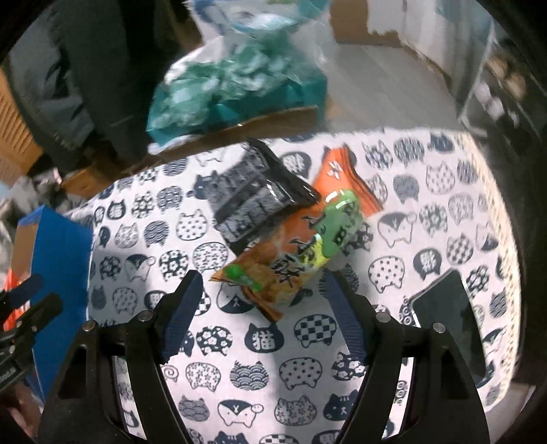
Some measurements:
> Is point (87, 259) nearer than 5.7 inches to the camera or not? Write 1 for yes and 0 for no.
0
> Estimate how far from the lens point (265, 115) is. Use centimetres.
It's about 35.3 centimetres away.
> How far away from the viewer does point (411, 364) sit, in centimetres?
Roughly 13.6 centimetres from the viewpoint.
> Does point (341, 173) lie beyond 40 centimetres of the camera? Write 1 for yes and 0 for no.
0
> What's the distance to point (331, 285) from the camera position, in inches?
The camera is 4.0 inches from point (331, 285).
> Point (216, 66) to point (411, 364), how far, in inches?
Just about 19.0 inches.
